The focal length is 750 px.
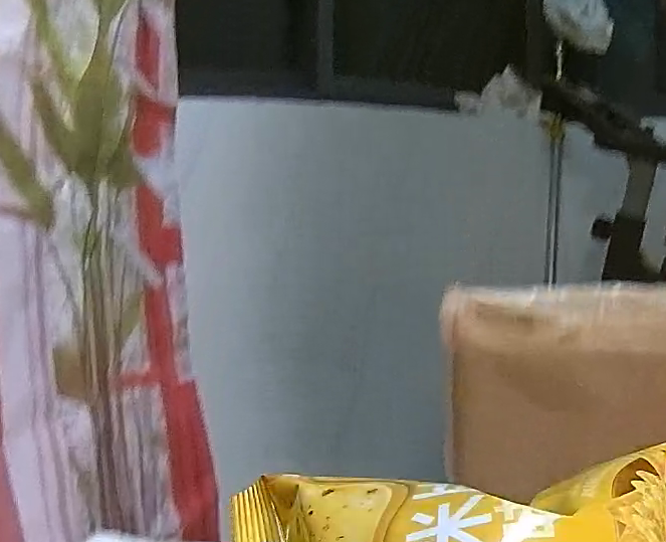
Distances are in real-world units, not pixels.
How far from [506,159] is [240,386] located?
0.882m

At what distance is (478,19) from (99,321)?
4.879 ft

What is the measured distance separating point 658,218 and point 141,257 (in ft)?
4.211

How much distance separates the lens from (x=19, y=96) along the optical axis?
2.023ft

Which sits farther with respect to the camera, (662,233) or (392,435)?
(392,435)

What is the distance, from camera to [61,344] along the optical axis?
0.686 meters

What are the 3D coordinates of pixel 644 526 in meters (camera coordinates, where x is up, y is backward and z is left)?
(-0.047, -0.126, -0.058)

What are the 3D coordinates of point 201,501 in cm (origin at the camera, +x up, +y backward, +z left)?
(-28.4, -91.6, 17.5)

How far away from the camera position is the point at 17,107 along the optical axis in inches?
24.20

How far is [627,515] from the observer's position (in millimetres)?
127

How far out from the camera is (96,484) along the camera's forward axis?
2.375ft

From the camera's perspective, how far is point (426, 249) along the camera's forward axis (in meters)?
1.630

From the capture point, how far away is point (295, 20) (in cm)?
161.0

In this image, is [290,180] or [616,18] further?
[616,18]

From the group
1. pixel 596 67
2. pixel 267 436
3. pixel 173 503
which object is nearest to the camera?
pixel 173 503

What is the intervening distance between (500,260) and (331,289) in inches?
19.91

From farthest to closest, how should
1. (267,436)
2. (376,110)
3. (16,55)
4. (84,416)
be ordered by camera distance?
1. (376,110)
2. (267,436)
3. (84,416)
4. (16,55)

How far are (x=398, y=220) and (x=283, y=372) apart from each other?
415mm

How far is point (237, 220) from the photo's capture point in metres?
1.333

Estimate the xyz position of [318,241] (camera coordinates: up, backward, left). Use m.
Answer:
(0.056, -1.455, 0.028)

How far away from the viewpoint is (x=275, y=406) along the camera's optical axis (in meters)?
1.387

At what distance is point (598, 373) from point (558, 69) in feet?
5.873

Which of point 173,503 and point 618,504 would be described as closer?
point 618,504
